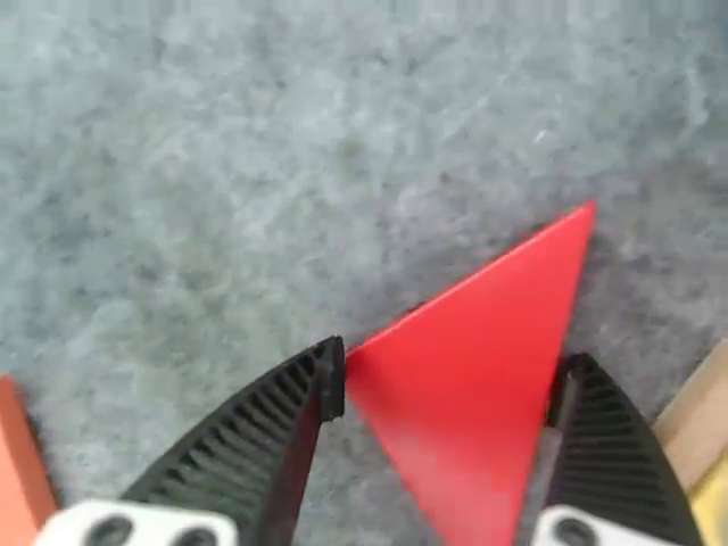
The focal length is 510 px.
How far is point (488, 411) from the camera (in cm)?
11.3
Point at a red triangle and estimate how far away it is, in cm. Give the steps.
Position in the image: (448, 386)
Opposite edges: (372, 336), (550, 381)
Span in pixels = sqrt((550 - 372)^2 + (381 - 336)^2) = 184 px
True span ≈ 3.9 cm
Distance = focal length * true span / span in pixels = 510 * 3.9 / 184 = 10.8 cm
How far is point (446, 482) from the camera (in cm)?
12.0
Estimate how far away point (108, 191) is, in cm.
13.3
